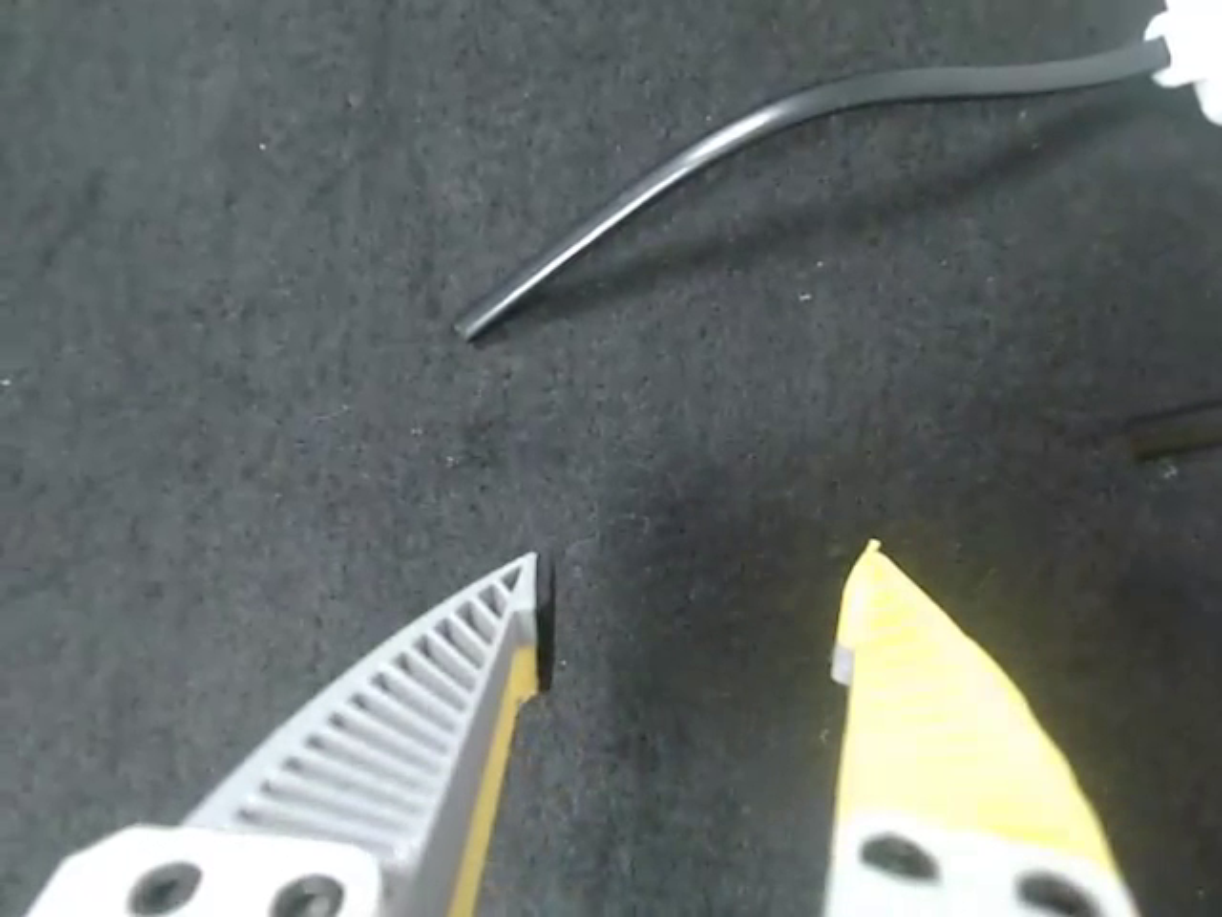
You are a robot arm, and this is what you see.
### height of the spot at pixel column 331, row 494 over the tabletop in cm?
It's 0.0 cm up.

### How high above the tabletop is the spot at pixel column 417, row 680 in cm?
Its height is 5.3 cm.

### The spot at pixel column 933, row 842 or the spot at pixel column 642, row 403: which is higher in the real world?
It's the spot at pixel column 933, row 842.

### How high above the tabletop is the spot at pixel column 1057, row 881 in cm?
Its height is 7.9 cm.

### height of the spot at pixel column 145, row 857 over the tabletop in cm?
Its height is 8.2 cm.

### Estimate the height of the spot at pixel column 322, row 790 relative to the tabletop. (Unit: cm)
It's 7.0 cm up.

